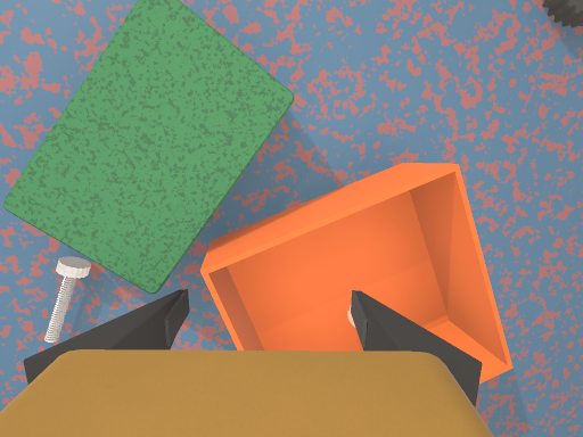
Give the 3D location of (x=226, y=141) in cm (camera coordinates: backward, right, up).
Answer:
(-14.9, -2.9, 3.4)

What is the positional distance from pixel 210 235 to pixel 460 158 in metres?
0.153

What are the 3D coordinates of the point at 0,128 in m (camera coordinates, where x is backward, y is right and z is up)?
(-0.162, -0.140, 0.044)

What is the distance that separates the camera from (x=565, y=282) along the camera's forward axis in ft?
0.740

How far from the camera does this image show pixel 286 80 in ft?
0.583

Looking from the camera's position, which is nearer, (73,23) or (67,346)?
(67,346)

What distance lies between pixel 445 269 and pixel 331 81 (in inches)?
4.80

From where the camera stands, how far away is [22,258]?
17.4cm

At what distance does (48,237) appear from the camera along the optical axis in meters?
0.174

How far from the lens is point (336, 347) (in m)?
0.206

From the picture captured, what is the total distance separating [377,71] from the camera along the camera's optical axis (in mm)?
184

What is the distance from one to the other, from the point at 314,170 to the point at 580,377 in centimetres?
24.6

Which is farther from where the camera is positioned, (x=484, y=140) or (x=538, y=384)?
(x=538, y=384)

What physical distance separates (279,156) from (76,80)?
0.105 m

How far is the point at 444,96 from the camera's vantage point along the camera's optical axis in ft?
0.628

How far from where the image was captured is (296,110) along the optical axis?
0.594ft

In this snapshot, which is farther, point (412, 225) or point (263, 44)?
point (412, 225)

